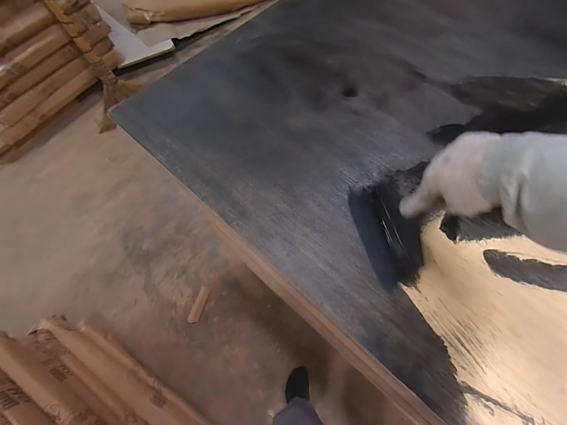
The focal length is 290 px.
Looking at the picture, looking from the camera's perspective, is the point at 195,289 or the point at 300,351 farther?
the point at 195,289

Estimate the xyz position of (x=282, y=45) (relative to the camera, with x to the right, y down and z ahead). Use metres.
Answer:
(0.000, -0.407, 0.736)

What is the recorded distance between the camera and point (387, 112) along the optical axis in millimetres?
615

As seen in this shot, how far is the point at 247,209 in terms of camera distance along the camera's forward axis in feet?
1.787

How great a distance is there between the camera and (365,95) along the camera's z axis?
64.1 cm

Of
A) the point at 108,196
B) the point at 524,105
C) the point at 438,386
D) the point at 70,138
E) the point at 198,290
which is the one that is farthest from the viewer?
the point at 70,138

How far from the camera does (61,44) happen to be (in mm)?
1689

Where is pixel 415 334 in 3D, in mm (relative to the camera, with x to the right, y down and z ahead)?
(202, 186, 424)

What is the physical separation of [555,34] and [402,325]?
0.800m

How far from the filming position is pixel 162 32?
6.729 ft

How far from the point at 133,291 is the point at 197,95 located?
3.732 feet

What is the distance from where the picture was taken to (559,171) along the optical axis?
0.254m

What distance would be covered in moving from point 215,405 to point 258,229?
103.9 centimetres

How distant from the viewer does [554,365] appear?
1.259 feet

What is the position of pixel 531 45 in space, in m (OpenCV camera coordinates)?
(0.592, -0.396, 0.669)

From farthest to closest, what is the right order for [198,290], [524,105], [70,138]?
[70,138] > [198,290] > [524,105]

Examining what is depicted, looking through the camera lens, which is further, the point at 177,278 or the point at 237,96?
the point at 177,278

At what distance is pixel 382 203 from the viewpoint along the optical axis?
482 millimetres

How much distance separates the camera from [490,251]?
18.34 inches

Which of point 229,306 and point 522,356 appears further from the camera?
point 229,306

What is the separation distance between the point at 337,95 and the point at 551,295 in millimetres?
536

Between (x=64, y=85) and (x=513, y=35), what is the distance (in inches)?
83.15

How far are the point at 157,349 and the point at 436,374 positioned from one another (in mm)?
1239
